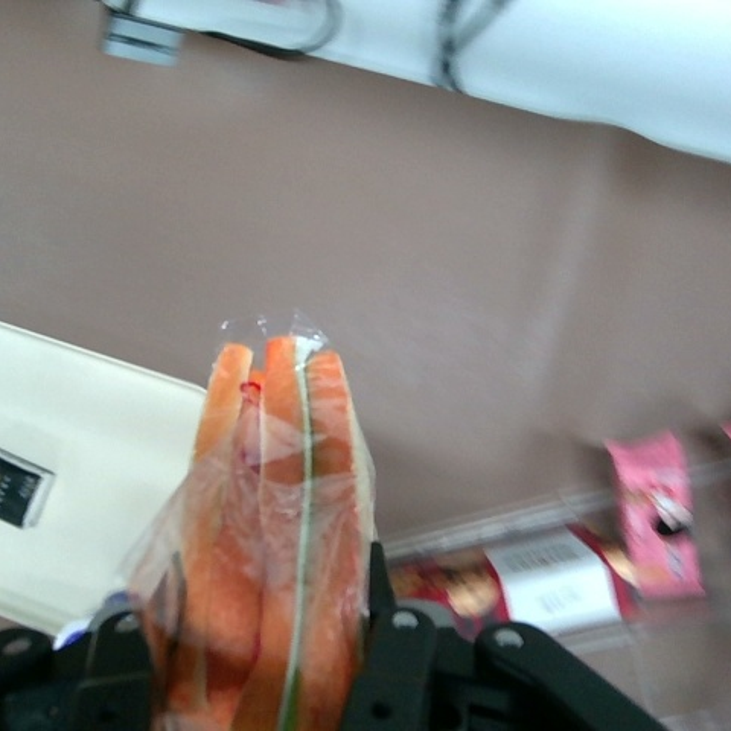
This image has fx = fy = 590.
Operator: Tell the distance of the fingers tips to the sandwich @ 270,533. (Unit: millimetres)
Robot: Around 38 mm, I'd say.
